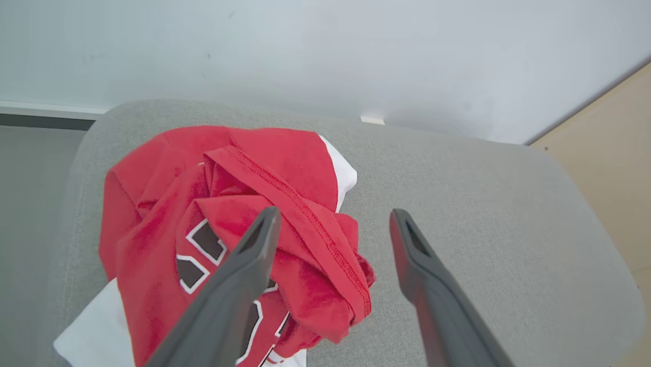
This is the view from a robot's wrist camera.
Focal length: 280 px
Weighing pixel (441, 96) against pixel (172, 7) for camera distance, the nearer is pixel (172, 7).
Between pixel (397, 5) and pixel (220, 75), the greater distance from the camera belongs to pixel (220, 75).
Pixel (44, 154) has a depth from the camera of 60.7 centimeters.
